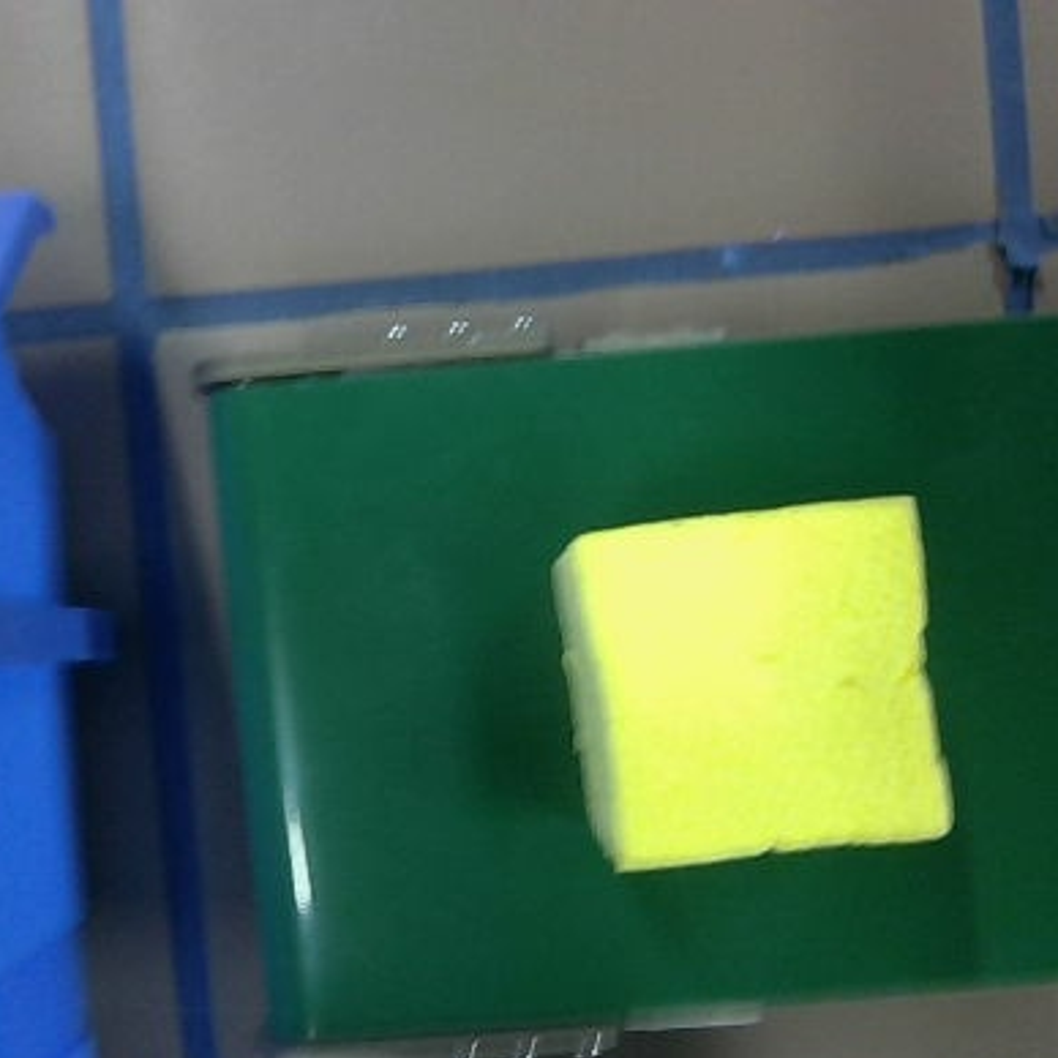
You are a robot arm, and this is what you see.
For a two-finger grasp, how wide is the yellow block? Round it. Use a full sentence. Edge to edge, the yellow block spans 3 inches.
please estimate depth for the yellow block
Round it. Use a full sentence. The depth at the yellow block is 10 inches.
